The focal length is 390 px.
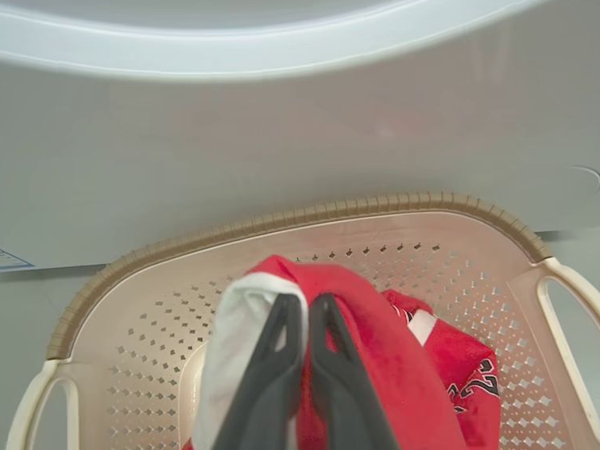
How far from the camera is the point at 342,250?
0.231m

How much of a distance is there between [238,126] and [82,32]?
0.067 meters

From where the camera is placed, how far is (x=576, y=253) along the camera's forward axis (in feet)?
1.139

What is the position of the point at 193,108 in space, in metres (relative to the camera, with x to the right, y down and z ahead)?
(-0.043, -0.047, 0.165)

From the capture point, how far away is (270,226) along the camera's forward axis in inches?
8.41

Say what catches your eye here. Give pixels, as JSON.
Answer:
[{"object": "clothes", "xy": [408, 388]}, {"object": "basket", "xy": [296, 215]}]

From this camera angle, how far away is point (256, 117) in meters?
0.173

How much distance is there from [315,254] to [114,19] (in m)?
0.146

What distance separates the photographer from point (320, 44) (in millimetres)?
159

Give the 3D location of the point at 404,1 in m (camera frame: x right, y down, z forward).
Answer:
(0.039, -0.083, 0.149)

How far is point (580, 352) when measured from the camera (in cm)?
30.6

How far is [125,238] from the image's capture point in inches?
9.72

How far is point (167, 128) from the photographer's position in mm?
171

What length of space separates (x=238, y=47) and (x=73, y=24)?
2.44 inches
